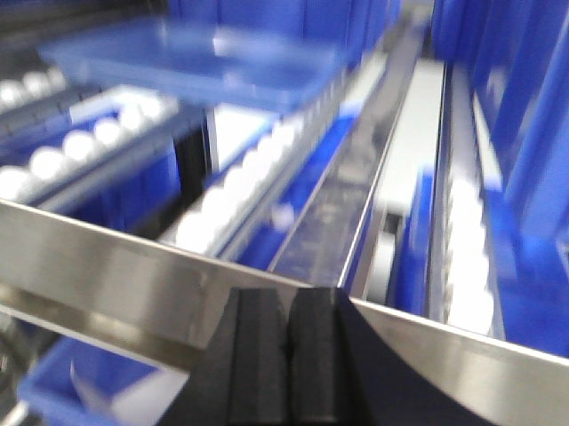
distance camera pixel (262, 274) 0.228 m
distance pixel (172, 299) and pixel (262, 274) 0.061 m
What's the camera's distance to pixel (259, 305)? 0.104 m
